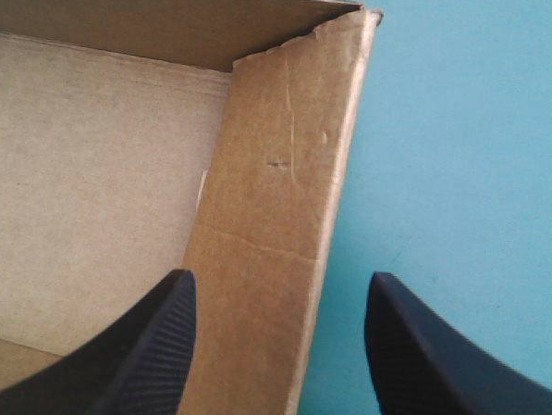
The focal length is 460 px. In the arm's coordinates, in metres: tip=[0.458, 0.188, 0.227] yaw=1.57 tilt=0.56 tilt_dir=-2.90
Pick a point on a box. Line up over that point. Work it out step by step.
Box: pixel (166, 121)
Going straight down, the gripper lands at: (291, 296)
Error right in the picture: about -0.084 m
Error up in the picture: about 0.091 m
Picture right, in the arm's axes = (cos(yaw), sin(yaw)) = (cos(1.57), sin(1.57)) = (0.001, 1.000)
Picture up, in the arm's axes = (-sin(yaw), cos(yaw)) = (-1.000, 0.001)
Move = error right * picture right + error up * picture up = -0.084 * (0.001, 1.000) + 0.091 * (-1.000, 0.001) = (-0.091, -0.084) m
Goal = tip + move = (0.458, 0.188) + (-0.091, -0.084) = (0.367, 0.104) m
Distance to move = sqrt((-0.091)^2 + (-0.084)^2) = 0.124 m
Lined up already (within 0.02 m)? 0.124 >= 0.02, so no
